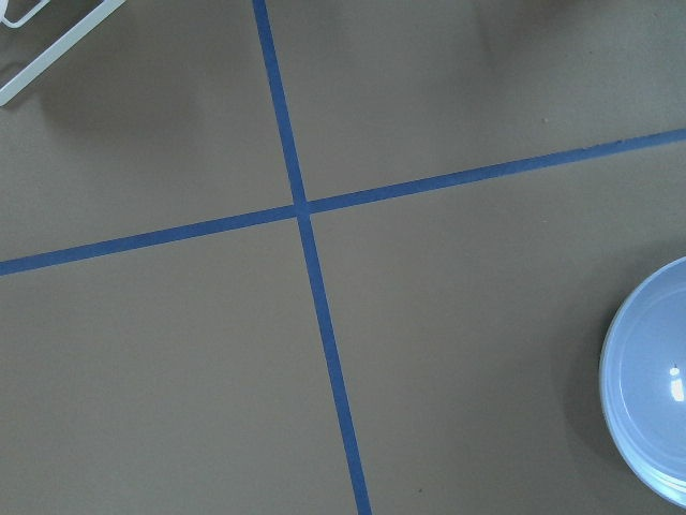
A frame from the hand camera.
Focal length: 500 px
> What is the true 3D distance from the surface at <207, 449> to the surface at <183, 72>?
279 millimetres or so.
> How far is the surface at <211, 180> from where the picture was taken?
The camera is 371 millimetres from the surface at <211, 180>.
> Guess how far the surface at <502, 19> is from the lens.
Around 396 millimetres.
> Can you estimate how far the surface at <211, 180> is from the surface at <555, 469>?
I'd say 342 millimetres.
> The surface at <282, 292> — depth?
The surface at <282, 292> sits about 372 millimetres away.
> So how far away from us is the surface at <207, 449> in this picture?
Approximately 362 millimetres.
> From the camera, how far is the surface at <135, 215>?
Roughly 365 millimetres from the viewpoint.
